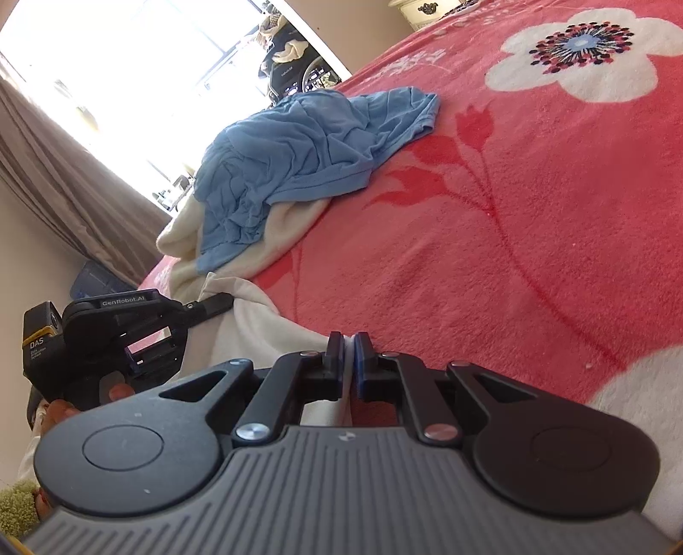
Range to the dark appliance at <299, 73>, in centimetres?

156 cm

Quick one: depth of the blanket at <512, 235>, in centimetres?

14 cm

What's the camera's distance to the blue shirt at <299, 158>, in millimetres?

248 mm

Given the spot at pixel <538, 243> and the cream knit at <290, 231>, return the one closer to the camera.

the spot at pixel <538, 243>

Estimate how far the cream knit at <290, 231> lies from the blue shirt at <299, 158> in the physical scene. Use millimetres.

61 mm

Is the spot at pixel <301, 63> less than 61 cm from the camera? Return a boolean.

false

